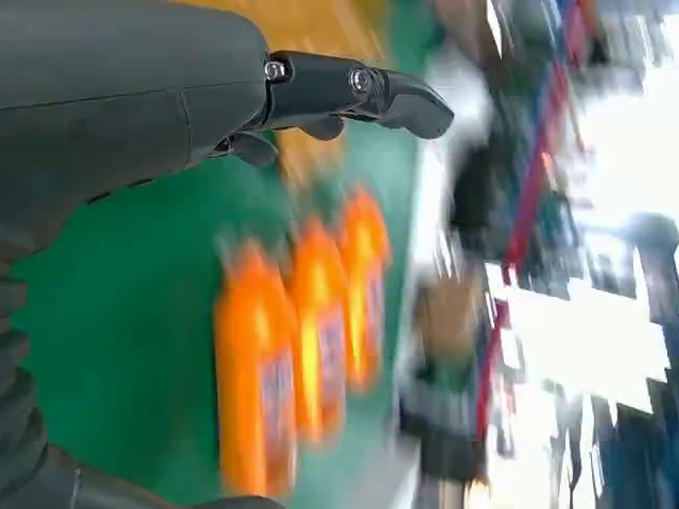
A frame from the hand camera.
> Give me the range from the camera to the spot at pixel x=444, y=28. In inches, please. Return JSON.
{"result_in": 34.0}
> Give me the range from the camera to the spot at pixel x=323, y=41. In inches, please. Return JSON.
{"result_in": 19.9}
> Give me the range from the camera to the spot at pixel x=239, y=464. In inches, please. Return JSON.
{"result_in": 16.8}
> Give me the range from the camera to the spot at pixel x=278, y=350. In inches, please. Return JSON.
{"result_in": 16.8}
